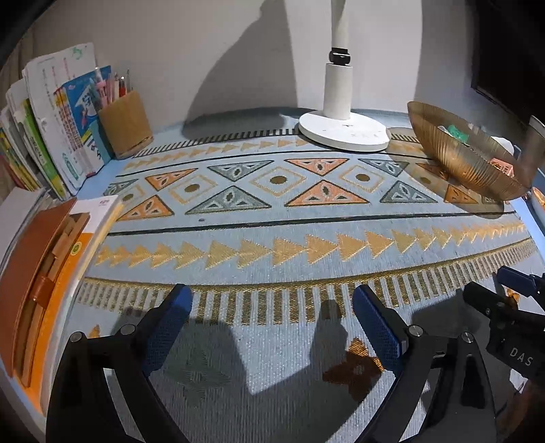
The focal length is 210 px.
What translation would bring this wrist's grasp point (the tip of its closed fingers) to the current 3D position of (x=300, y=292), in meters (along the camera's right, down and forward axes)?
(0.021, 0.010, 0.007)

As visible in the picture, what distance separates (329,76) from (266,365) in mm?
374

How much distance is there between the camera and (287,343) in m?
0.114

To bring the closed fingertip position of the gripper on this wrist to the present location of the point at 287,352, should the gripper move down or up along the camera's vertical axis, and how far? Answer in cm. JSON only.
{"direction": "down", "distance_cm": 4.0}

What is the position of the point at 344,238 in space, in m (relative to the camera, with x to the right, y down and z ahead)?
(0.061, 0.009, 0.166)

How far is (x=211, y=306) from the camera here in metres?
0.133

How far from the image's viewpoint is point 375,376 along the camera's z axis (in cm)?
9.2

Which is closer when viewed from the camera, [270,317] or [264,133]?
[270,317]

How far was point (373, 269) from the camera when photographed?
0.472 feet

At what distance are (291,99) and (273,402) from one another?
0.447m

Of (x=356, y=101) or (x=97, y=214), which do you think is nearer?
(x=97, y=214)

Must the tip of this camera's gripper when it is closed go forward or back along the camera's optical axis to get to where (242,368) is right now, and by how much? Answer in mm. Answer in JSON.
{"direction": "back", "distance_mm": 26}

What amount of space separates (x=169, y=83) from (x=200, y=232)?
1.159 feet

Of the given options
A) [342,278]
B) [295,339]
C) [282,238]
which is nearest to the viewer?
[295,339]

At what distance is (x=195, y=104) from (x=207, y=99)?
0.093ft

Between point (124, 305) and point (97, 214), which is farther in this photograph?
point (97, 214)

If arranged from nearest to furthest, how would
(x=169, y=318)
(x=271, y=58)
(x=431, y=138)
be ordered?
1. (x=169, y=318)
2. (x=431, y=138)
3. (x=271, y=58)

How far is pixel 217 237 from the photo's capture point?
17.5 centimetres

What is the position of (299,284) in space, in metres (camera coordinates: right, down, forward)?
(0.021, 0.039, 0.141)

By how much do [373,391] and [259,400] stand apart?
6.8cm

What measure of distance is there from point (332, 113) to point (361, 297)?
1.037 feet

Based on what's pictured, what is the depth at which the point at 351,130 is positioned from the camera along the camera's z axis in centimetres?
28.0

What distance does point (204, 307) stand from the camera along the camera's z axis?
13.3cm

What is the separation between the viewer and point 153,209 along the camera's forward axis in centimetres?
20.7

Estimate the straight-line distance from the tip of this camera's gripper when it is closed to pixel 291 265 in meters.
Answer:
0.028

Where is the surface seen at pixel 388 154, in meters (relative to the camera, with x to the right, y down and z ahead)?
(0.174, -0.109, 0.262)

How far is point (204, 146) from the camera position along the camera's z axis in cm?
30.4
